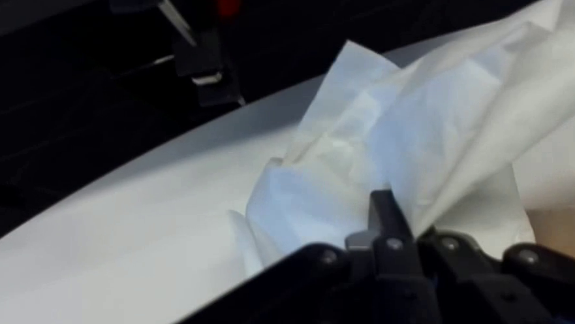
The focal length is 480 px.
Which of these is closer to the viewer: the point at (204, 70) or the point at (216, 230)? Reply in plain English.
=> the point at (204, 70)
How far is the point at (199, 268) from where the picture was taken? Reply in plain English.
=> 304 millimetres.
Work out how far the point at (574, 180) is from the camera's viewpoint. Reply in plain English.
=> Depth: 284 millimetres.
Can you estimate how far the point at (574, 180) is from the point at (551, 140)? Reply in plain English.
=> About 27 millimetres.
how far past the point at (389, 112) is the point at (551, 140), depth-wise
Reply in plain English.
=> I'd say 131 millimetres.
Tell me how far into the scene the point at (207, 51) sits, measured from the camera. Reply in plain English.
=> Roughly 213 millimetres from the viewpoint.
